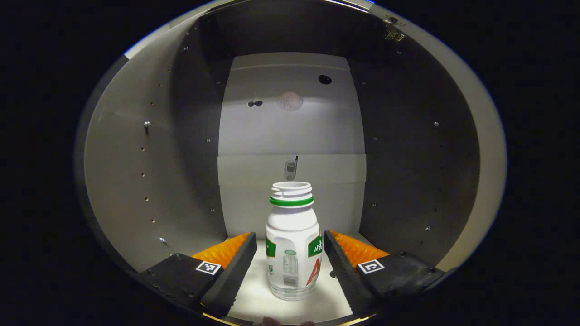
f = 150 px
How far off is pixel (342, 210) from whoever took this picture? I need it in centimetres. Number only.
33.5
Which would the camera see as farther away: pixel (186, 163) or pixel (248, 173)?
pixel (248, 173)
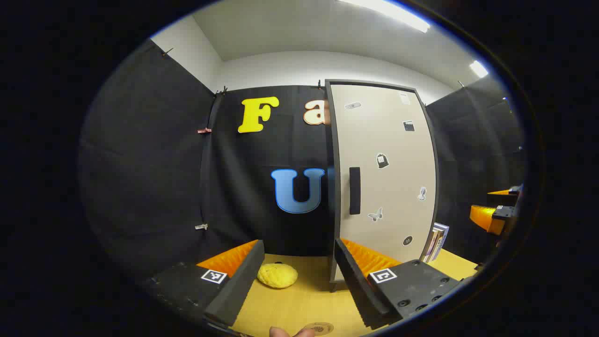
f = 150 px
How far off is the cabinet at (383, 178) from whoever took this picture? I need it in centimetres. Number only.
39.1
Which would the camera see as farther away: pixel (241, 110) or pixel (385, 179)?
pixel (241, 110)
